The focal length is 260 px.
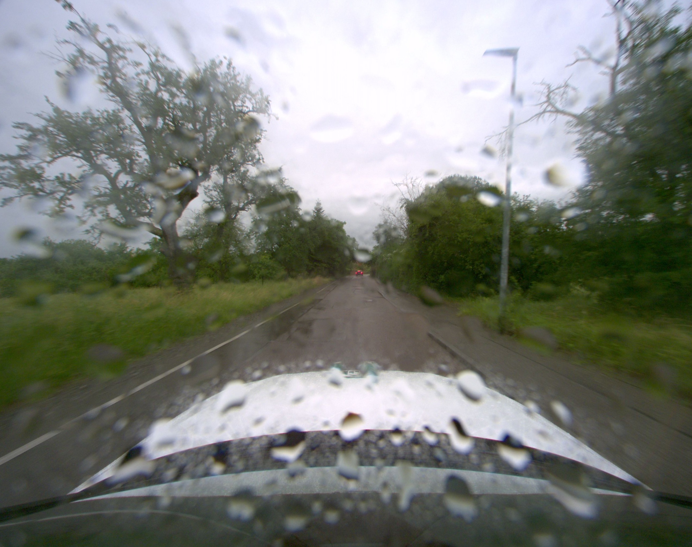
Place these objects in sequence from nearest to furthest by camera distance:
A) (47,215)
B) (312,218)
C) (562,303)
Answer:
(562,303), (47,215), (312,218)

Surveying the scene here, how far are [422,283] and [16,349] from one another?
47.0 ft

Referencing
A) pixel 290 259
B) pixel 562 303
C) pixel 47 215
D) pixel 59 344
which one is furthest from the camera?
pixel 290 259

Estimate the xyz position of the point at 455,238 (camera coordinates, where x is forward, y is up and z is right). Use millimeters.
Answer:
(12739, 1598, 5128)

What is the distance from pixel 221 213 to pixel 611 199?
17.2 meters

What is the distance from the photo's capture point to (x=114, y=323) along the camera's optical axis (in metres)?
5.51

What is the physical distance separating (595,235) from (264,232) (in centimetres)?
2574

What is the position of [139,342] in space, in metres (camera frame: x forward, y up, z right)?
(5.19, -1.39, -4.24)

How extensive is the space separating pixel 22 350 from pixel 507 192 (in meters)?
9.12

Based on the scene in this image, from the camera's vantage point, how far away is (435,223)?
13.0m

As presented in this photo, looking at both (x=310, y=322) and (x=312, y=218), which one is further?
(x=312, y=218)

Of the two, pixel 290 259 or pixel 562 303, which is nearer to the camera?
pixel 562 303

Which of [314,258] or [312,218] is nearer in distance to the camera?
[312,218]

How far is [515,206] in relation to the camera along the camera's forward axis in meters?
12.4

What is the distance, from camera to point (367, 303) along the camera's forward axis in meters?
12.3

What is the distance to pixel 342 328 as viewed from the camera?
7.25 metres

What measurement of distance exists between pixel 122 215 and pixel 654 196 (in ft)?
57.3

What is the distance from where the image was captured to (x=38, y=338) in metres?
4.19

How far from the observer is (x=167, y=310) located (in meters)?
6.46

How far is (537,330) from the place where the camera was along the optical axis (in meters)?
4.94

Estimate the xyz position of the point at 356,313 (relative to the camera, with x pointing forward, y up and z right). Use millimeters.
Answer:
(9428, -1509, 207)

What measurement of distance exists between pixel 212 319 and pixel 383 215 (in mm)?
11168

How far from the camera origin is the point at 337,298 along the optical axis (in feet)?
49.8
